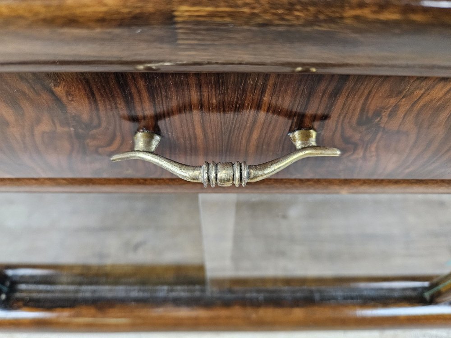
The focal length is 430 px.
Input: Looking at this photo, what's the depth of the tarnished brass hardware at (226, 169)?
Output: About 25.0 cm
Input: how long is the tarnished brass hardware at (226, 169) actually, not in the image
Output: About 13.5 cm
